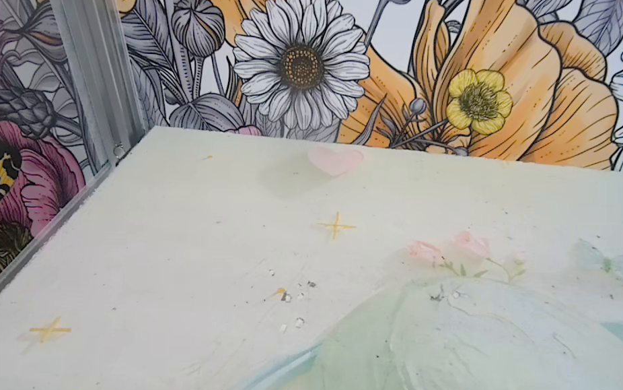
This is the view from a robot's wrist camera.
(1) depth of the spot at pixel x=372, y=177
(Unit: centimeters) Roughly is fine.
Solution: ~40 centimeters
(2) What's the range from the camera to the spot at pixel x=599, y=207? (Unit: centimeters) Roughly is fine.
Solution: ~36 centimeters
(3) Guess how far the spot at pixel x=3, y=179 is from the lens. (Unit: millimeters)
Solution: ~361 millimeters
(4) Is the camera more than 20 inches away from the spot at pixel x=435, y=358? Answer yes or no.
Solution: No
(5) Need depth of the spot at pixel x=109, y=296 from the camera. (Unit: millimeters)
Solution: ~288 millimeters
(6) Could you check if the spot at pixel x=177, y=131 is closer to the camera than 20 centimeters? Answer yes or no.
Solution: No
